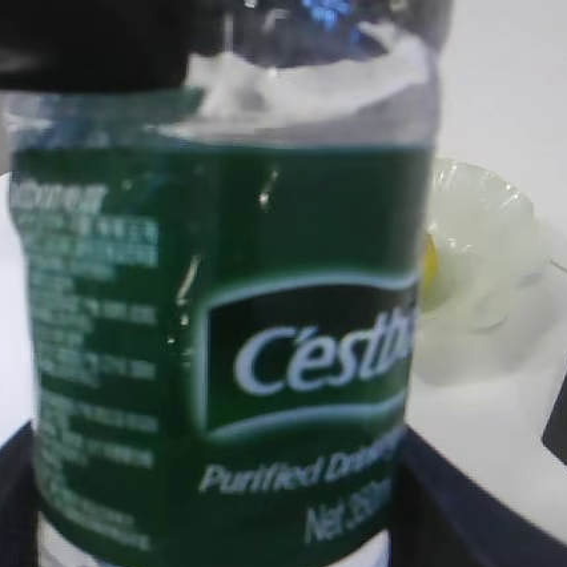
The in-plane displacement between the gripper axis and the dark green label at (226,372) amounts to 0.002 meters right and 0.035 meters up.
